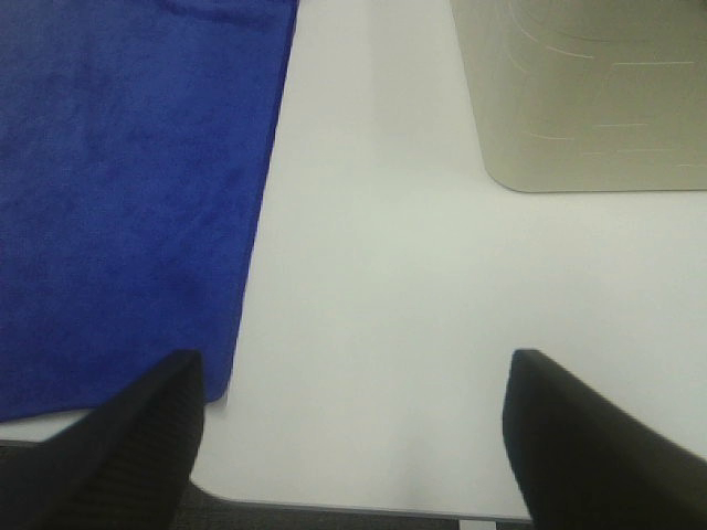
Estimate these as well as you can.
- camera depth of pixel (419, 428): 0.329 meters.
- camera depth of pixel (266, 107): 0.476 meters.
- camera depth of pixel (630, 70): 0.324 meters.
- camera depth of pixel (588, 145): 0.379 meters.
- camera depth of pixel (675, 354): 0.356 meters.
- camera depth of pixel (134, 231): 0.405 meters.
